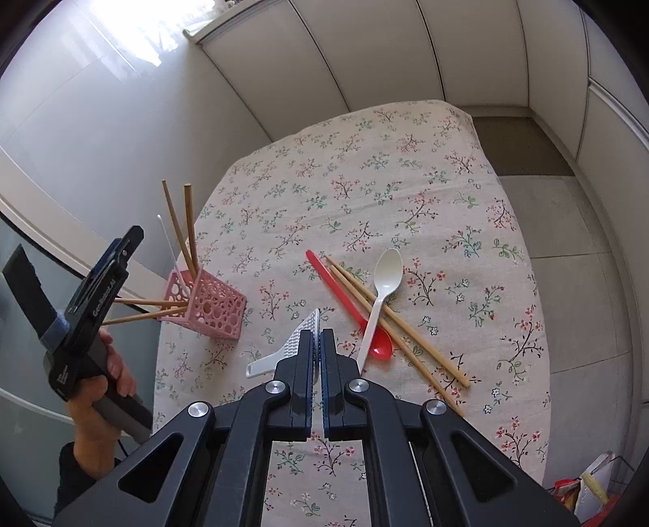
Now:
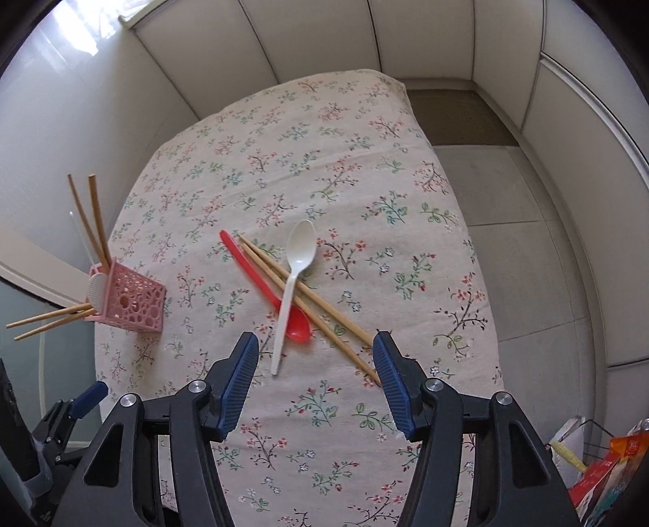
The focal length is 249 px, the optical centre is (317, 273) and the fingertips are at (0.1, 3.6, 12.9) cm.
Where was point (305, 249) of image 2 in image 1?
[392, 276]
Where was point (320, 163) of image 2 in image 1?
[402, 194]
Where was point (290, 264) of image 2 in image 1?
[377, 288]
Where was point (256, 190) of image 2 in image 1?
[341, 215]
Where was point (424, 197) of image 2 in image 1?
[495, 233]
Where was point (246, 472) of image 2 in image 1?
[305, 477]
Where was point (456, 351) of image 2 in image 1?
[515, 375]
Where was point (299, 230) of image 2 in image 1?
[386, 257]
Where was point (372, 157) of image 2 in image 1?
[449, 192]
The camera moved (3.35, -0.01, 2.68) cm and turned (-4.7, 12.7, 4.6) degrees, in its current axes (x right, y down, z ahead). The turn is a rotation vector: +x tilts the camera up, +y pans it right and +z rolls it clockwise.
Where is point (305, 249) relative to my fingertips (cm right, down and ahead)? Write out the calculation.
Match in image 1: (392, 276)
Lens distortion: too large to triangulate
Depth ≈ 26.0 cm
Right of the camera = (x - centre x) * depth / focal length = (305 - 317) * 26.0 / 249 = -1.3 cm
Down from the camera = (y - centre y) * depth / focal length = (249 - 273) * 26.0 / 249 = -2.5 cm
From the fingertips = (right, down, depth) - fingertips = (-1.3, -2.5, 26.0) - (0.1, 3.6, 12.9) = (-1.4, -6.1, 13.1) cm
Between the fingers? no
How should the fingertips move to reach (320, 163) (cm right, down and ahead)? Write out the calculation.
Match in image 1: (402, 194)
Lens distortion: too large to triangulate
Depth ≈ 31.4 cm
Right of the camera ≈ 0.4 cm
Down from the camera ≈ -14.9 cm
From the fingertips = (right, down, depth) - fingertips = (0.4, -14.9, 31.4) - (0.1, 3.6, 12.9) = (0.3, -18.5, 18.5) cm
Between the fingers? no
